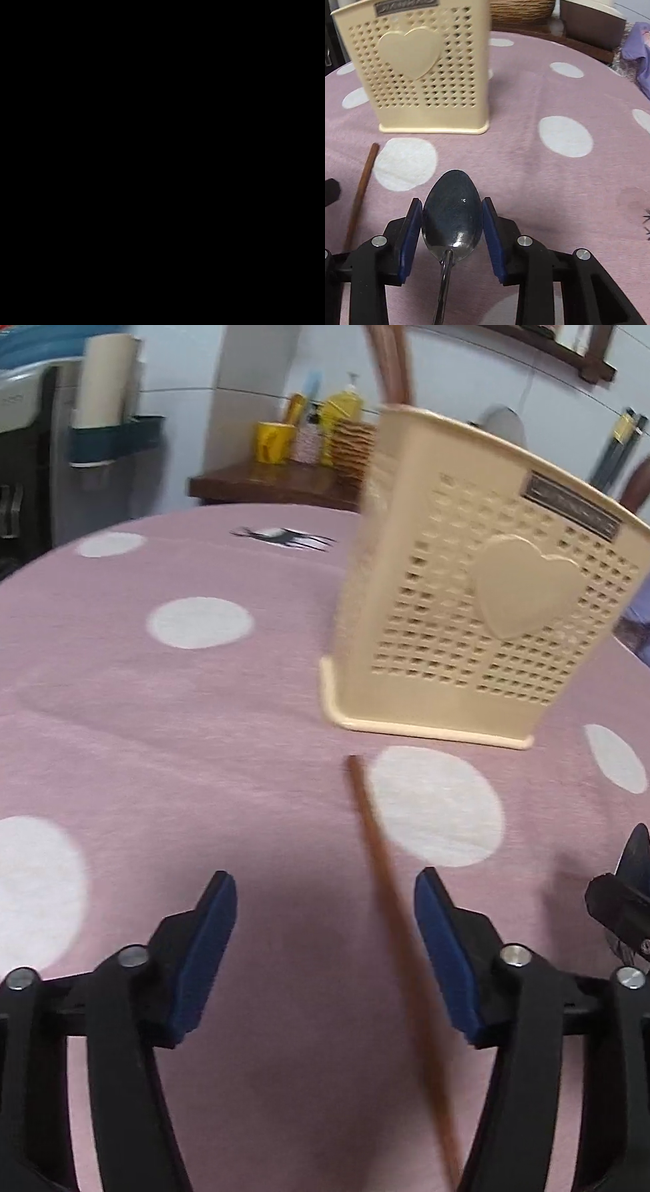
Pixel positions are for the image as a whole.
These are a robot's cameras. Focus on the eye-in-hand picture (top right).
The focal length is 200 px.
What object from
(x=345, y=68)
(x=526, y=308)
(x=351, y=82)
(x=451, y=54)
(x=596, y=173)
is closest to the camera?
(x=526, y=308)

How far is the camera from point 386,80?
162 mm

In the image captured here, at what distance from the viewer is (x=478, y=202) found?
0.127 m

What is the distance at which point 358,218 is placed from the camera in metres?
0.146

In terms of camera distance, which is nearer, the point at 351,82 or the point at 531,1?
the point at 351,82

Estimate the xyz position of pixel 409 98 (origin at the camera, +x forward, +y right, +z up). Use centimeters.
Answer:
(18.5, -7.8, 6.6)

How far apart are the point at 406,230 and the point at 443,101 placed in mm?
136

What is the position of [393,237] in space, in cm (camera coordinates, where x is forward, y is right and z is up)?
(8.0, -4.2, -3.5)

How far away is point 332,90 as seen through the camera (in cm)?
29.3

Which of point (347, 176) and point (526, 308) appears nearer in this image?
point (526, 308)

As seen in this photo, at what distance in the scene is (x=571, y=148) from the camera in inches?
8.21

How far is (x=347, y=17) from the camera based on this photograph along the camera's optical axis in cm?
10.3

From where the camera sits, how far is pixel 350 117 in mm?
235

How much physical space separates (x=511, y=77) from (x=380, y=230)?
0.933 ft

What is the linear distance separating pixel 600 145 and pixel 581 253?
178mm

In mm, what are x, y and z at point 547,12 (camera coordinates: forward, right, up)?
(553, 245, 525)

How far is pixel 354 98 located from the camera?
0.267 meters

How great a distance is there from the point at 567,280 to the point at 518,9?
702 millimetres

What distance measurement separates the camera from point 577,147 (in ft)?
0.688

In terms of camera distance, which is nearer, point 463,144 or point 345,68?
point 463,144

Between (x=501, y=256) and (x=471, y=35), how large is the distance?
14.8 cm

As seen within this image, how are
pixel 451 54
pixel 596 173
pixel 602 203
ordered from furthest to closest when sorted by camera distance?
1. pixel 596 173
2. pixel 602 203
3. pixel 451 54
